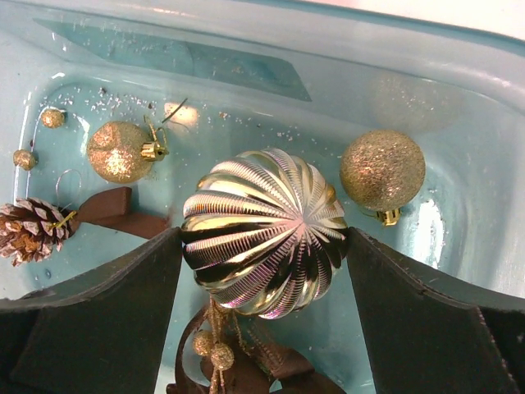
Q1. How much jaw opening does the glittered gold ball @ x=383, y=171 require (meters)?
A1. About 0.037 meters.

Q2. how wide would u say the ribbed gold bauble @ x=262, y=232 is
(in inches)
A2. Close to 2.7 inches.

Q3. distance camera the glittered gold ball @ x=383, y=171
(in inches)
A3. Approximately 5.4 inches.

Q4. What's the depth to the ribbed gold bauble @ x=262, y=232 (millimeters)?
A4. It's roughly 119 millimeters from the lens.

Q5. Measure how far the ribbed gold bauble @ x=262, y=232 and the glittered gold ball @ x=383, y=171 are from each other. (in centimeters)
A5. Roughly 5.9 centimeters in a straight line.

